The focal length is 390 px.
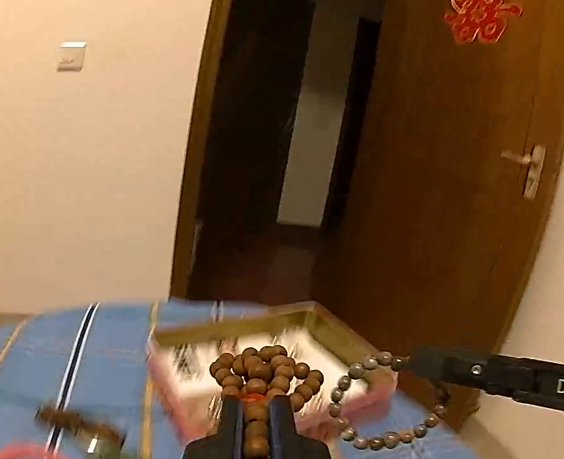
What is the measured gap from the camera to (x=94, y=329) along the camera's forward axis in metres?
0.39

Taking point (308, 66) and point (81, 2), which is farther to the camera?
point (308, 66)

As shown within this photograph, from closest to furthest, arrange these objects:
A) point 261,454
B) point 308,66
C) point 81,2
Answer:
point 261,454
point 81,2
point 308,66

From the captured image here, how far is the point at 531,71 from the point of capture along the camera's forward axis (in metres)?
0.92

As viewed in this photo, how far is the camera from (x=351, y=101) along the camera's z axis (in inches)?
126.70

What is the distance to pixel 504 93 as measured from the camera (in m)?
1.03

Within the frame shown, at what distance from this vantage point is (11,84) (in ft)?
3.32

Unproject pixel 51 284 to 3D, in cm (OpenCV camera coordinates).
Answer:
(-84.8, 17.0, 125.0)

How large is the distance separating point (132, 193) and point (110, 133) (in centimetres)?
22.9

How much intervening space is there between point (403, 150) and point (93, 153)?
114.6cm

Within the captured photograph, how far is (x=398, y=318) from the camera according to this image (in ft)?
4.74

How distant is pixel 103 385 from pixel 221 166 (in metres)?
2.79

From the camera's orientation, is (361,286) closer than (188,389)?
No

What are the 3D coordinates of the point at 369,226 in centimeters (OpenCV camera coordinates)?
(38.1, -2.1, 168.3)

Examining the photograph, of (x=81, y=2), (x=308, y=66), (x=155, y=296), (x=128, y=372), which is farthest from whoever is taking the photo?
(x=308, y=66)

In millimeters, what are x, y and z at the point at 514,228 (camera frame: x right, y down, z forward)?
(679, -35, 1001)

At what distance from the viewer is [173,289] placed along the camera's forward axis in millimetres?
1458

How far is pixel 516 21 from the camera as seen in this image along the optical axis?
0.95m

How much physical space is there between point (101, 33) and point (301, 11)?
223.2 cm

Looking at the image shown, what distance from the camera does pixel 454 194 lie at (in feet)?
4.04

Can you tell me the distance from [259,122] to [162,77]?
6.113 feet

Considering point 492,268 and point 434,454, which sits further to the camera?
point 492,268

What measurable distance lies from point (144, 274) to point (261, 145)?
1.93m
